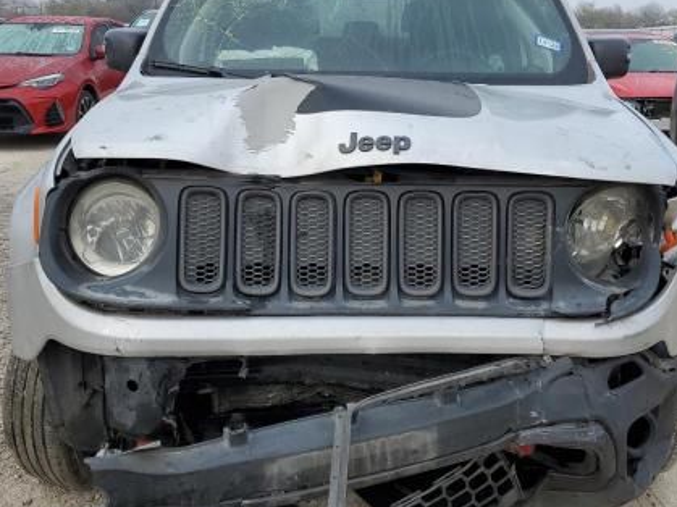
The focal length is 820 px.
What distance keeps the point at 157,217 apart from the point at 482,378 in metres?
0.91

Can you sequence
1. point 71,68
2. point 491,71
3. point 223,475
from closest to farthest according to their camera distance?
point 223,475
point 491,71
point 71,68

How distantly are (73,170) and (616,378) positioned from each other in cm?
151

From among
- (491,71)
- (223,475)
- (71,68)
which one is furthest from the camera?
(71,68)

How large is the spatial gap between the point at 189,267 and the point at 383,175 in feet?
1.79

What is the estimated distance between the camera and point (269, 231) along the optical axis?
82.8 inches

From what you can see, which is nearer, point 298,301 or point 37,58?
point 298,301

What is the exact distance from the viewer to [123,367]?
2069 millimetres

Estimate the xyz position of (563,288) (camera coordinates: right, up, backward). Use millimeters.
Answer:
(572, -88, -2083)

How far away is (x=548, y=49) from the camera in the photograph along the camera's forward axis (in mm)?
3169

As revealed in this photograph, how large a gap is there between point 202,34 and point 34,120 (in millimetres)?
7161

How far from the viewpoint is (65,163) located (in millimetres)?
2191

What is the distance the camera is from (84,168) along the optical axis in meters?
2.15

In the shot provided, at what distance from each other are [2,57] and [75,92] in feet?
3.80

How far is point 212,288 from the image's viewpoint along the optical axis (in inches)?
81.5

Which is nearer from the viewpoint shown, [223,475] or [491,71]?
[223,475]

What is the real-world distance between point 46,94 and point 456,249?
865 centimetres

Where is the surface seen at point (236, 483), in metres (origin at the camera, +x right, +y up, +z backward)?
(-0.23, -0.51, -1.88)

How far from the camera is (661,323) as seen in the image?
207 cm

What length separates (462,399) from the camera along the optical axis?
194 cm

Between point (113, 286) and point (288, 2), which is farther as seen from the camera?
point (288, 2)

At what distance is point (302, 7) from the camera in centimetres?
326

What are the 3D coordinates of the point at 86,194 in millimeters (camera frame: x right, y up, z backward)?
(-649, 153, -2151)
